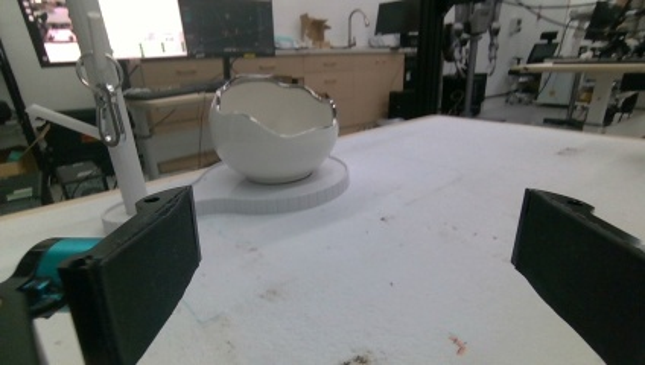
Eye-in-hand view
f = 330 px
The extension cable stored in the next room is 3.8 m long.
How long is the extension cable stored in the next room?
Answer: The extension cable in the next room is 3.8 m long.
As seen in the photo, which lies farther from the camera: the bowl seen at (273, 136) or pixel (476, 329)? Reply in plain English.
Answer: My answer is the bowl seen at (273, 136).
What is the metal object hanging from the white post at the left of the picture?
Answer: A carabiner
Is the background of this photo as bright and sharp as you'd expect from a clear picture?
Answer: No, the background is rather soft and grainy, and the bright screen at the upper left is washed out.
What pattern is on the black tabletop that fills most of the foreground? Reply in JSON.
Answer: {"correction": "The tabletop is white, not black", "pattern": "none, just some scattered marks and stains"}
